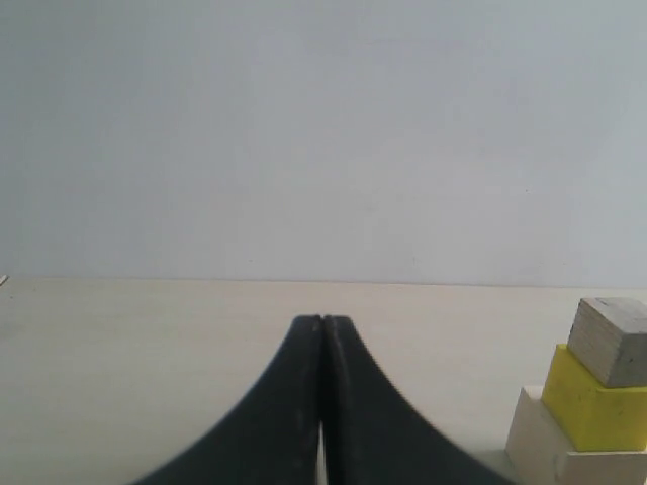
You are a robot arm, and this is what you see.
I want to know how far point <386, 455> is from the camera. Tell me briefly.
Maybe 6.4 cm.
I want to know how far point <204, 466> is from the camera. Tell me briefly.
Maybe 6.1 cm.
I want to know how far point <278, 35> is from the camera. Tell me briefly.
Maybe 62.9 cm.
